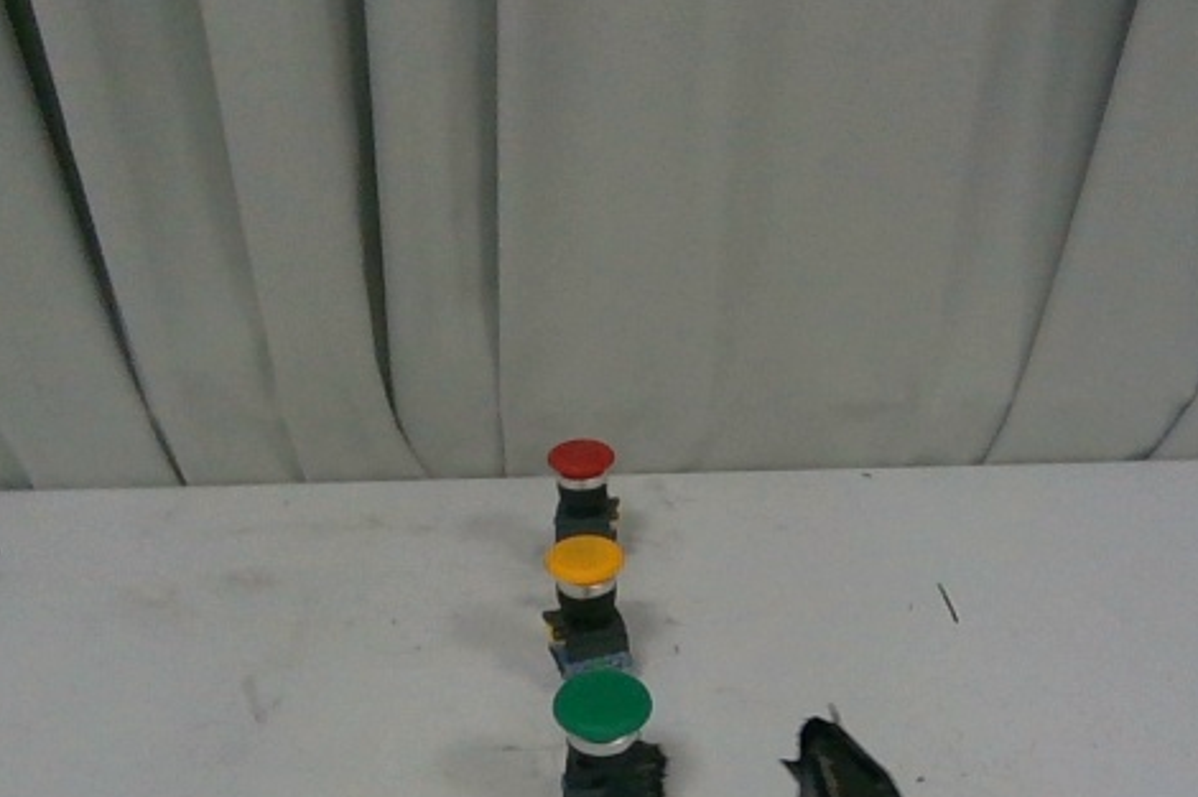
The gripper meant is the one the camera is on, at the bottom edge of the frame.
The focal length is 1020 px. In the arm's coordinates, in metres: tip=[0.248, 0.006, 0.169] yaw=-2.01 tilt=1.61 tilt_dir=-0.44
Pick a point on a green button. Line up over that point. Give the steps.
Green button: pixel (600, 704)
Going straight down, the gripper lands: below the picture
Offset right in the picture ≈ -0.015 m
Offset up in the picture ≈ 0.232 m
Picture right, in the arm's axes = (cos(yaw), sin(yaw)) = (cos(-2.01), sin(-2.01)) = (-0.425, -0.905)
Picture up, in the arm's axes = (-sin(yaw), cos(yaw)) = (0.905, -0.425)
Move = offset right × picture right + offset up × picture up = -0.015 × (-0.425, -0.905) + 0.232 × (0.905, -0.425) = (0.216, -0.085) m
New position = tip + move = (0.248, 0.006) + (0.216, -0.085) = (0.464, -0.079) m
Distance to move = √(0.216² + (-0.085)²) = 0.232 m
Lined up before moving (within 0.02 m)? 0.232 ≥ 0.02, so no
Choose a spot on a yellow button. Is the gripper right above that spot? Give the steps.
Yellow button: pixel (584, 558)
Going straight down, the gripper lands: below the picture
Offset right in the picture ≈ -0.023 m
Offset up in the picture ≈ 0.338 m
Picture right, in the arm's axes = (cos(yaw), sin(yaw)) = (cos(-2.01), sin(-2.01)) = (-0.425, -0.905)
Picture up, in the arm's axes = (-sin(yaw), cos(yaw)) = (0.905, -0.425)
Move = offset right × picture right + offset up × picture up = -0.023 × (-0.425, -0.905) + 0.338 × (0.905, -0.425) = (0.316, -0.123) m
New position = tip + move = (0.248, 0.006) + (0.316, -0.123) = (0.564, -0.117) m
Distance to move = √(0.316² + (-0.123)²) = 0.339 m
Lined up (within 0.02 m)? 0.339 ≥ 0.02, so no
